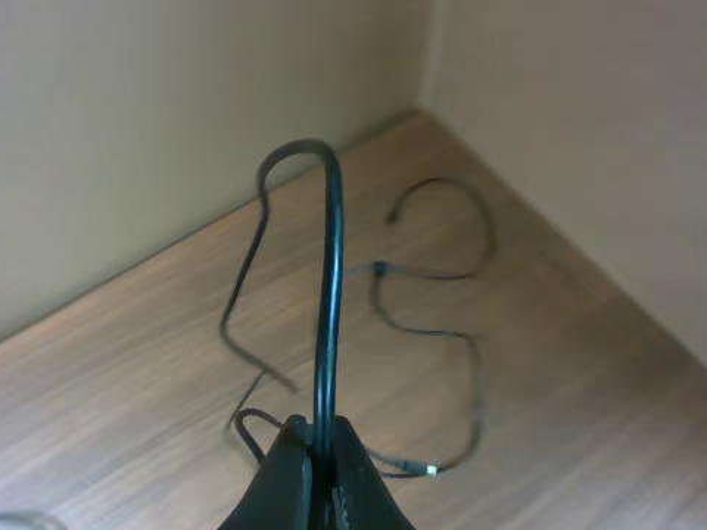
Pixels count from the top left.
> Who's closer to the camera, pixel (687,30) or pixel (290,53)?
Pixel (687,30) is closer.
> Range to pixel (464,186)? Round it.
Maybe 70 cm.
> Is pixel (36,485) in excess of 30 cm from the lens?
Yes.
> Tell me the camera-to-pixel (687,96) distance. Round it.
Estimated at 43 cm.
